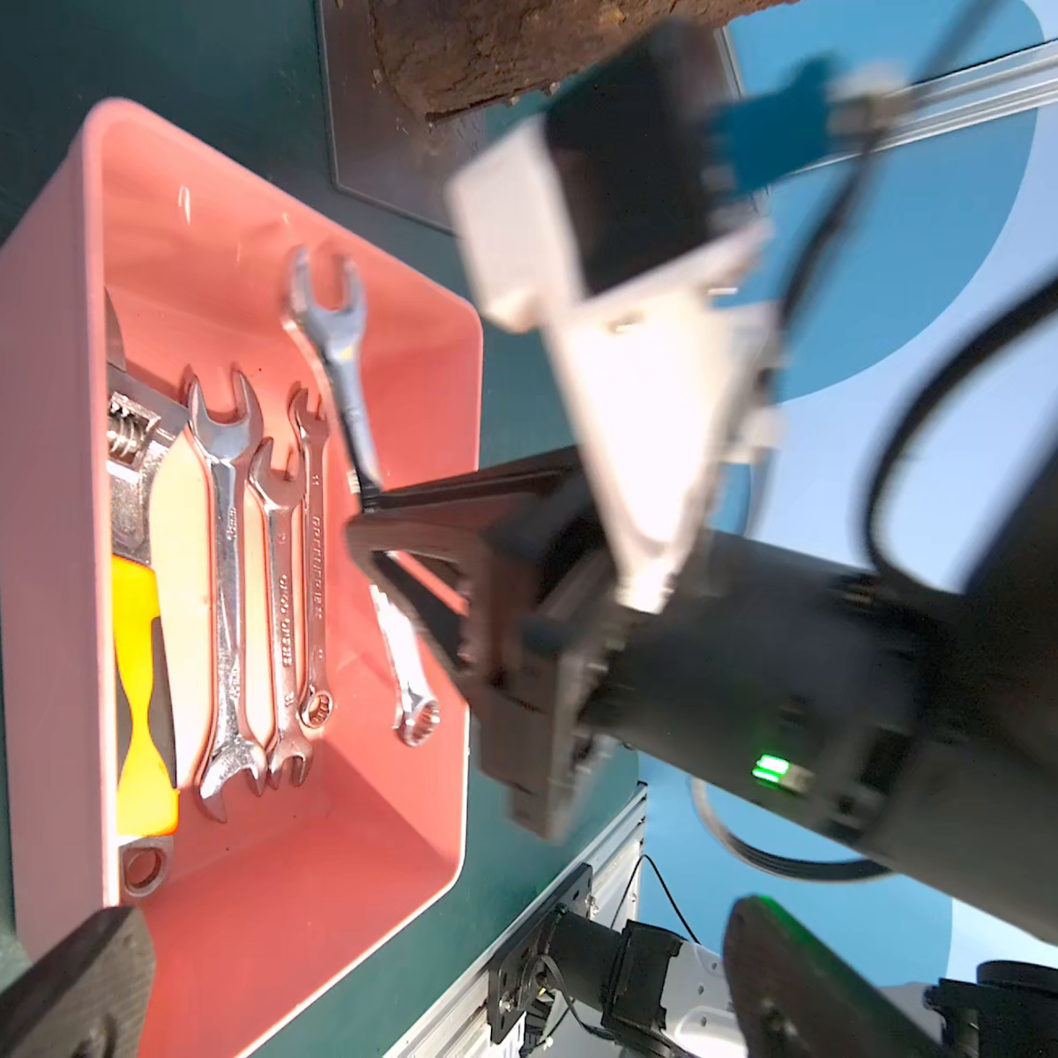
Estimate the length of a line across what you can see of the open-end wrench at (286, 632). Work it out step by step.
True size ≈ 13.9 cm
Opposite edges: (276, 472), (297, 784)
Size in the image = √((297 - 276)² + (784 - 472)²) = 313 px
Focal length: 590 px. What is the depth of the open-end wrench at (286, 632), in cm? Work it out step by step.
Distance from the camera = focal length × true size / size in the image = 590 × 13.9 / 313 = 26.2 cm
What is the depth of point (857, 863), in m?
0.123
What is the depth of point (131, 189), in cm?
14.9
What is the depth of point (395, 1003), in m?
0.375
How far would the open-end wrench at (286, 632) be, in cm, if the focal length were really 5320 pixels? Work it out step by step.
Distance from the camera = focal length × true size / size in the image = 5320 × 13.9 / 313 = 236.3 cm
